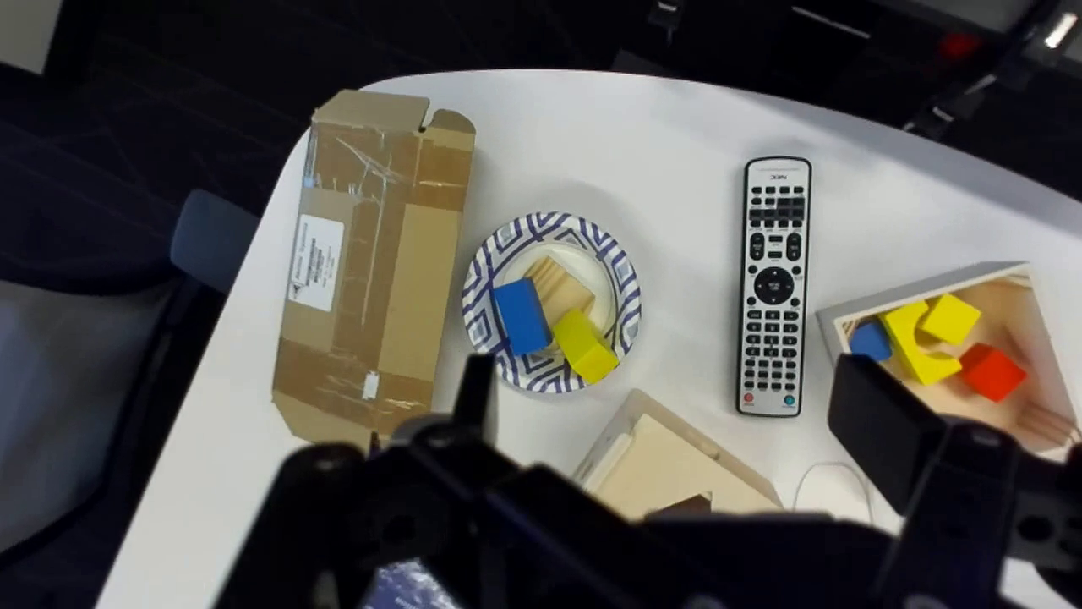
When the yellow block at (586, 346) is moved to the cardboard packet, does it go right or left in the photo?
left

Does the blue block at (523, 318) stay within the width that fits between gripper fingers opened to 2 centimeters? Write 1 for yes and 0 for no.
0

Toward which side of the frame must the remote be moved to get to the cardboard packet? Say left or right.
left

Suppose the fingers open to 1 centimeter. Is the yellow block at (586, 346) narrow enough to slip between them? Write 1 for yes and 0 for no.
0

